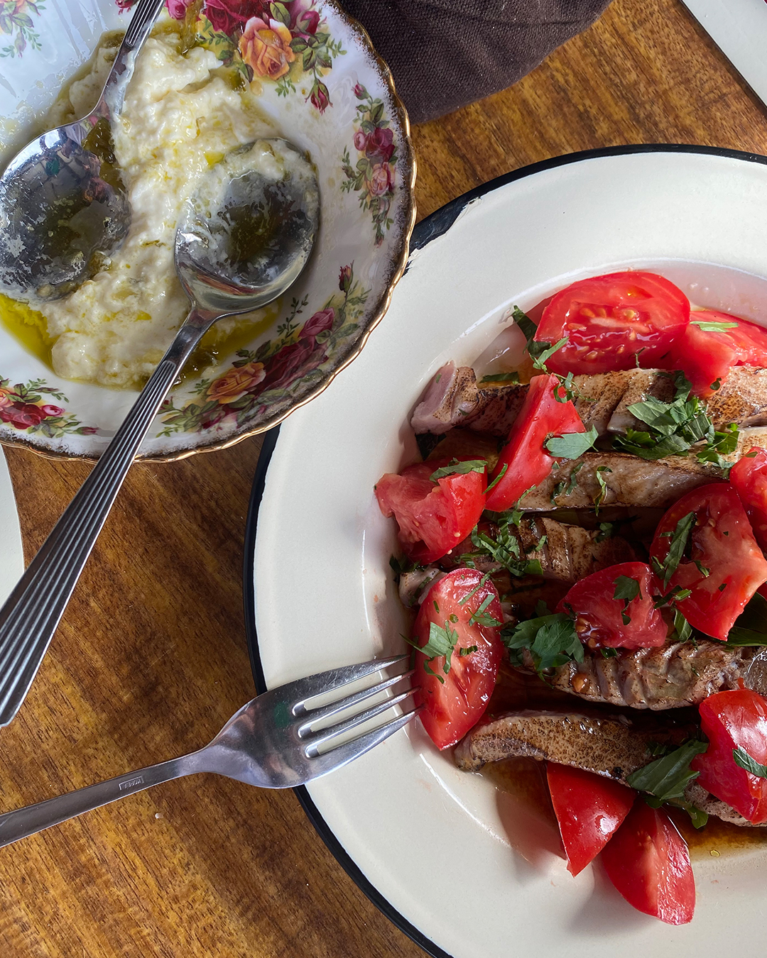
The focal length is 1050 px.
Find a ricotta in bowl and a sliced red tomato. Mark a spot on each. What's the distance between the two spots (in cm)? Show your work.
Ricotta in bowl: pixel (156, 189), depth: about 29.0 cm
Sliced red tomato: pixel (465, 668), depth: about 34.0 cm
Gap in the image plane: about 16.8 cm
Depth gap = 34.0 - 29.0 = 5.0 cm
Distance = sqrt(gap in the image plane^2 + depth gap^2) = sqrt(16.8^2 + 5.0^2) = 17.5 cm
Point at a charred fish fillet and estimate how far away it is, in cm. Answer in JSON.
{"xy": [577, 747], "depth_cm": 34.5}
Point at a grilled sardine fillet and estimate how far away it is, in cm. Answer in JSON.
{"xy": [552, 555], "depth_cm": 35.1}
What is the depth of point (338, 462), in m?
0.33
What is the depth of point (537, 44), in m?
0.35
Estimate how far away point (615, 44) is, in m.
0.37
